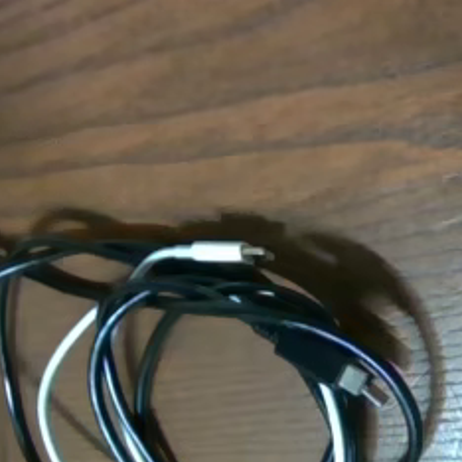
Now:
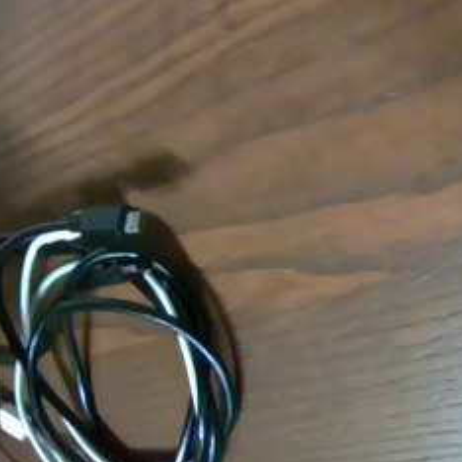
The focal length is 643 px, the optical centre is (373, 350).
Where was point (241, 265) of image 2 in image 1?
[333, 138]
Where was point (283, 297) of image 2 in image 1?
[385, 177]
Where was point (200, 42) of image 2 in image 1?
out of view
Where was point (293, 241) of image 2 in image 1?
[407, 108]
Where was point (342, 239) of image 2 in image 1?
out of view
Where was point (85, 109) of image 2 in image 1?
out of view
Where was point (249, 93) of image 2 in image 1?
out of view
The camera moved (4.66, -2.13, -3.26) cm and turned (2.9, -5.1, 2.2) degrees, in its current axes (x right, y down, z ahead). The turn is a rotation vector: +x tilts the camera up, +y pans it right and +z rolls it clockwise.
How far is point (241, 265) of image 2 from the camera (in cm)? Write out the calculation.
Same point in image 1: (333, 138)
Lens distortion: small
With the camera's turn undone = (333, 138) rotated by (-2.9, 5.1, -2.2) degrees = (383, 174)
Parallax in x = 383 - 241 = 142 px
Pixels from centre = 383 - 373 = 10 px
Depth = (focal length * move right - pixels from centre * move ahead) / parallax = (643 * 4.66 - 10 * (-3.26)) / 142 = (2996.38 - (-32.6)) / 142 = 3028.98 / 142 = 21.3 cm
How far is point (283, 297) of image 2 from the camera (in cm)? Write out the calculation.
Same point in image 1: (385, 177)
Lens distortion: small
With the camera's turn undone = (385, 177) rotated by (-2.9, 5.1, -2.2) degrees = (436, 209)
Parallax in x = 436 - 283 = 153 px
Pixels from centre = 436 - 373 = 63 px
Depth = (focal length * move right - pixels from centre * move ahead) / parallax = (643 * 4.66 - 63 * (-3.26)) / 153 = (2996.38 - (-205.38)) / 153 = 3201.76 / 153 = 20.9 cm
